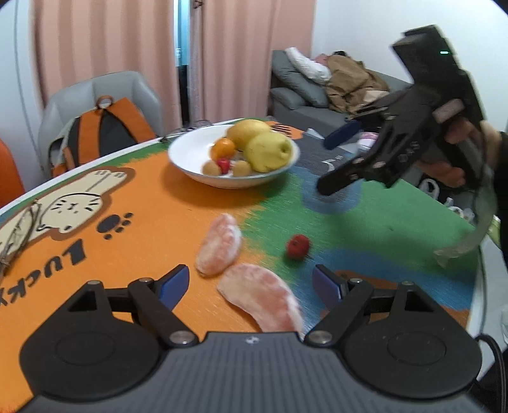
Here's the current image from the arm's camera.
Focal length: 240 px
Two boxes are each made to snugly fit one item, the peeled pomelo segment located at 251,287 or the small red fruit located at 298,246. Which box is made for the small red fruit located at 298,246, the smaller box or the bigger box?
Answer: The smaller box
Someone mistakenly called the smaller of these two the bigger one. Which did they call bigger, the peeled pomelo segment or the small red fruit located at 298,246?
Answer: The small red fruit
